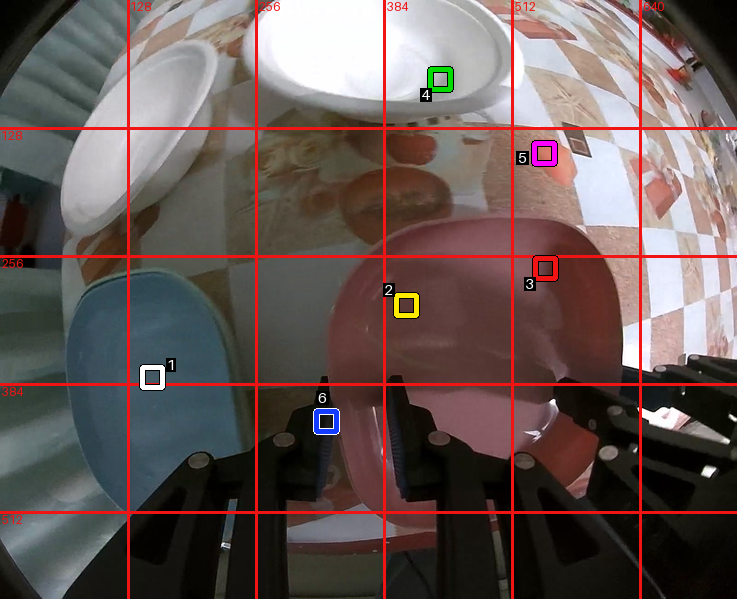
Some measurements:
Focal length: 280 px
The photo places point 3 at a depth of 11 cm.
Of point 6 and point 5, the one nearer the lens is point 6.
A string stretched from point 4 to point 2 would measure 14 cm.
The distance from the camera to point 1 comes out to 14 cm.
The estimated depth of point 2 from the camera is 11 cm.
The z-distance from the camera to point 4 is 12 cm.
